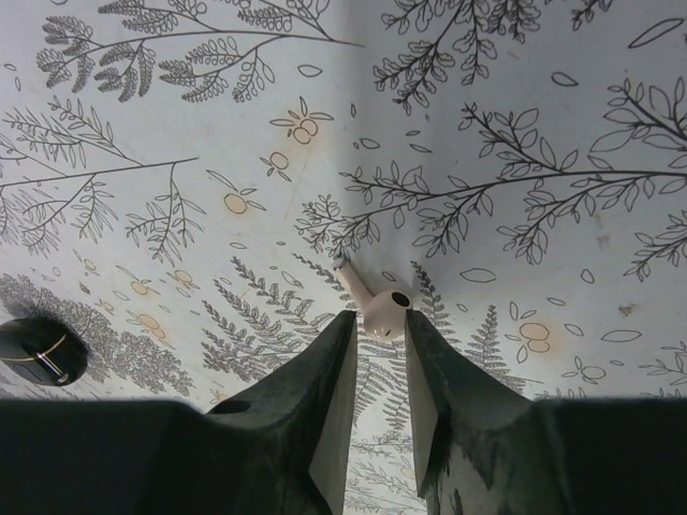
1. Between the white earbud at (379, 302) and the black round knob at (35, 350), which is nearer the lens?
The white earbud is in front.
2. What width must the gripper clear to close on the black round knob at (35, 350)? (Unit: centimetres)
Roughly 4.8 centimetres.
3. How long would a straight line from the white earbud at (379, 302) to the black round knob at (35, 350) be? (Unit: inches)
Straight line: 8.5 inches.
